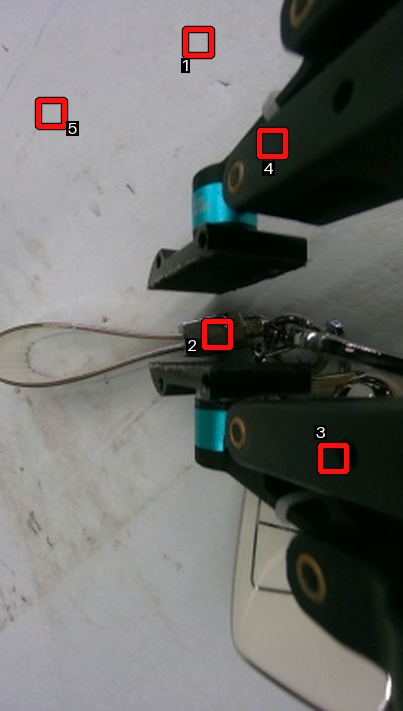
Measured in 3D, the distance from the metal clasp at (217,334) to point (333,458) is 5 cm.
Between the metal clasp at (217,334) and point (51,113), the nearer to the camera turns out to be the metal clasp at (217,334).
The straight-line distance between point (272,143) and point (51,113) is 11 cm.
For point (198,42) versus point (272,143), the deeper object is point (198,42).
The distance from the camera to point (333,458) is 5 cm.
